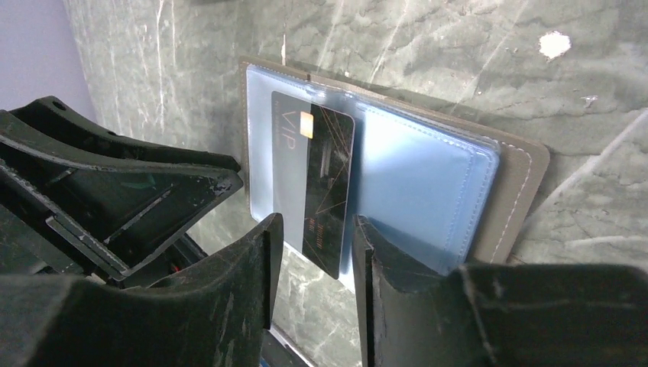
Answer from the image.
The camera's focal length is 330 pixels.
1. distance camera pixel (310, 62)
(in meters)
around 0.156 m
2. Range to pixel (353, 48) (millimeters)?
around 136 mm
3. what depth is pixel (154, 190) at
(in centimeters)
around 18.9 cm
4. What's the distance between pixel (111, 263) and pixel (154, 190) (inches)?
around 1.8 in
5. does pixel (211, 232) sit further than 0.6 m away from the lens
no
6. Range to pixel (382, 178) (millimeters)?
around 133 mm
